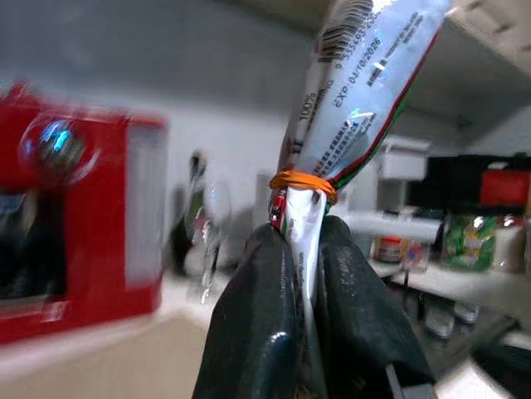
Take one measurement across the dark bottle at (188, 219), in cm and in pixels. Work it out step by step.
Real size ≈ 21.3 cm
Edges: (174, 272), (205, 158)
Size in the image = √((205 - 174)² + (272 - 158)²) = 118 px
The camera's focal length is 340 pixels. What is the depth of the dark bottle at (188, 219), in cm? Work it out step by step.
Depth = focal length · real size / size in the image = 340 · 21.3 / 118 = 61.4 cm
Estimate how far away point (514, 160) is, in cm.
86.6
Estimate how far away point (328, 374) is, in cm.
6.4
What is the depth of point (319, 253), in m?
0.077
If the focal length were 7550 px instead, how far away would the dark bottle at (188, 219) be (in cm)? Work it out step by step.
Depth = focal length · real size / size in the image = 7550 · 21.3 / 118 = 1362.8 cm
